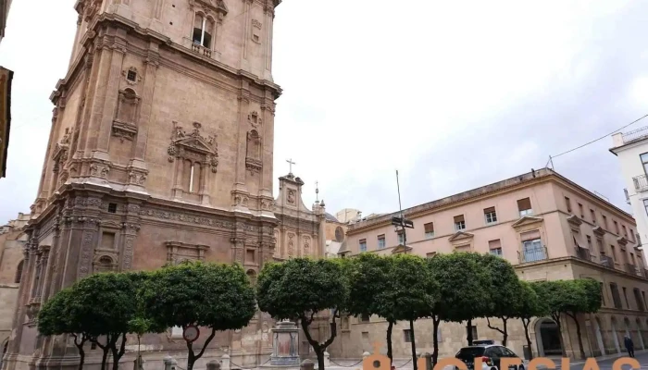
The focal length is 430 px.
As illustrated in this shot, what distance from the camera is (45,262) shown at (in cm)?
2353

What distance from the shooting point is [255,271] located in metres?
26.0

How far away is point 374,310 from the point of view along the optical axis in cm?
1681

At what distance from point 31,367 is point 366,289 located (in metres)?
15.6

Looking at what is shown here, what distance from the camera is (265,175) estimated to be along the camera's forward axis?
2867 cm

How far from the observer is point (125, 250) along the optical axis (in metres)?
21.3

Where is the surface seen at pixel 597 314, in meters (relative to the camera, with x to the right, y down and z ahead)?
(19.28, 9.17, 30.50)

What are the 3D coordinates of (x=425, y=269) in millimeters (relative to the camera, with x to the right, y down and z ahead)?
(4133, 3454, 17641)

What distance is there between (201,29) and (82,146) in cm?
1163

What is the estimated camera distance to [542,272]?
30.4 meters

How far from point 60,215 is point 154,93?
8408mm

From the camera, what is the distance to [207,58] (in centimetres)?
2789

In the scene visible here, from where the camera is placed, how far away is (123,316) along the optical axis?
15.8m

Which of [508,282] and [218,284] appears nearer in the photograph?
[218,284]

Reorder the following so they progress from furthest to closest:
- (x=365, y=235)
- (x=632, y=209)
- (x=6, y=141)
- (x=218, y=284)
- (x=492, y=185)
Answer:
1. (x=365, y=235)
2. (x=492, y=185)
3. (x=632, y=209)
4. (x=218, y=284)
5. (x=6, y=141)

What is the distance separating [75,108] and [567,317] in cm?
3510

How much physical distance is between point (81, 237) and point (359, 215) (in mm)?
45810

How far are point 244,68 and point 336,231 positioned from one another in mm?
27884

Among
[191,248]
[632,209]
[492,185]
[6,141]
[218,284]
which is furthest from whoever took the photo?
[492,185]

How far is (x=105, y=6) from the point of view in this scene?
2666cm

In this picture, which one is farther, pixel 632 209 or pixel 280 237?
pixel 280 237

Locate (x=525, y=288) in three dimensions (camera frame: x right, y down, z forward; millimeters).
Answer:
(10835, 5554, 23281)

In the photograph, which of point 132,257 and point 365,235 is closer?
point 132,257
